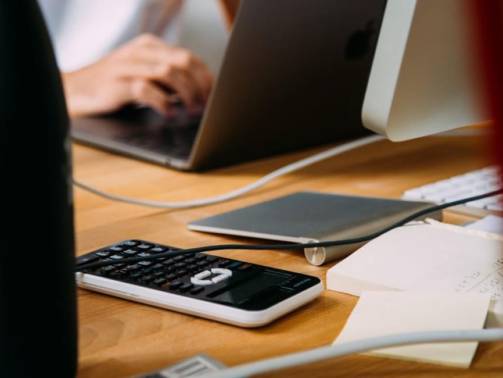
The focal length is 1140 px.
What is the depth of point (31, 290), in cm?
55.4
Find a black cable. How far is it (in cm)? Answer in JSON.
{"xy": [318, 243], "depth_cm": 74.6}
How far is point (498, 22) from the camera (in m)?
0.440
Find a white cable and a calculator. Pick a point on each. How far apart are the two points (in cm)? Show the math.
White cable: pixel (245, 188), depth ~ 92.5 cm
Calculator: pixel (197, 284), depth ~ 68.3 cm
Gap in the image plane ~ 7.0 cm
Depth gap = 92.5 - 68.3 = 24.2 cm
Distance = sqrt(gap in the image plane**2 + depth gap**2) = sqrt(7.0**2 + 24.2**2) = 25.2 cm
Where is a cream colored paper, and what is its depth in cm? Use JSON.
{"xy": [417, 320], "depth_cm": 64.3}
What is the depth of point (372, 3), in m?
0.999
